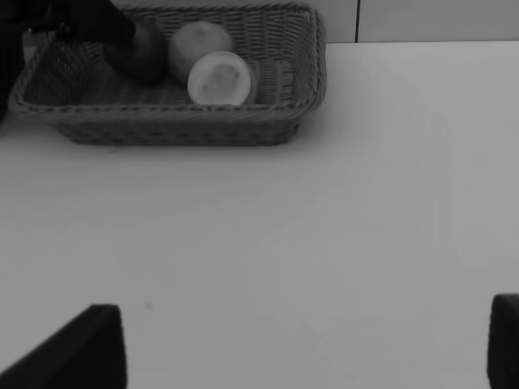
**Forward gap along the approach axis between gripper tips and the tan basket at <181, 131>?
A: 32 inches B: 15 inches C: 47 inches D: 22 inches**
B

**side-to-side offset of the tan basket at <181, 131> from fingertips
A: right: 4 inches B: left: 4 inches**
B

